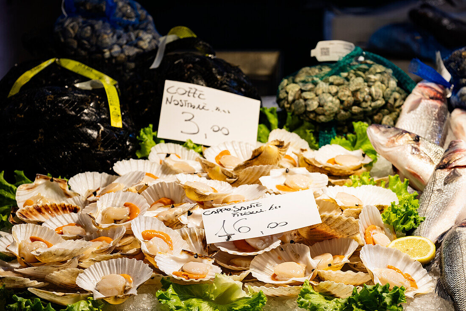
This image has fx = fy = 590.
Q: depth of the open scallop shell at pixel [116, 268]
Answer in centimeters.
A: 78.2
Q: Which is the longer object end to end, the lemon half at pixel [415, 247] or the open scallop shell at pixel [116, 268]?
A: open scallop shell
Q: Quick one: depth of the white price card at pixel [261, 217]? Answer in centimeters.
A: 82.6
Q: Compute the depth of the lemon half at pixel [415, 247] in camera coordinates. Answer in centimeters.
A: 84.1
